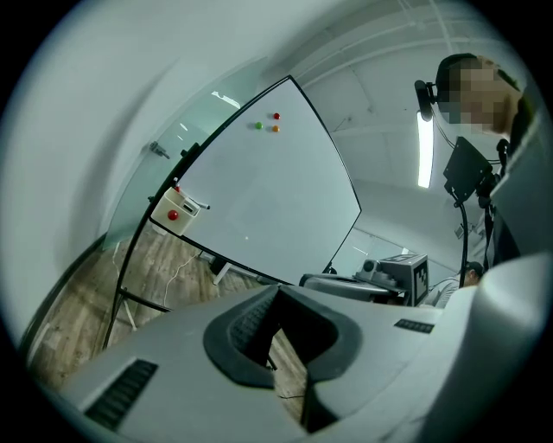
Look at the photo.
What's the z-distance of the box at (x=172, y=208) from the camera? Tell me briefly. 33.1 centimetres or so.
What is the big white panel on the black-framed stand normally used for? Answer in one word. Writing
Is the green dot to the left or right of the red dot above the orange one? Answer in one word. Left
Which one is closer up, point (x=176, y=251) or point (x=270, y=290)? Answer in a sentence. Point (x=270, y=290) is in front.
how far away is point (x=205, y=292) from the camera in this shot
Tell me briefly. Close to 134.9 centimetres.
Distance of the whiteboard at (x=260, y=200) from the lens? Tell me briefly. 57.9 centimetres, roughly.
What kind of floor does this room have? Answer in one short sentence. The floor has a wood-plank look.
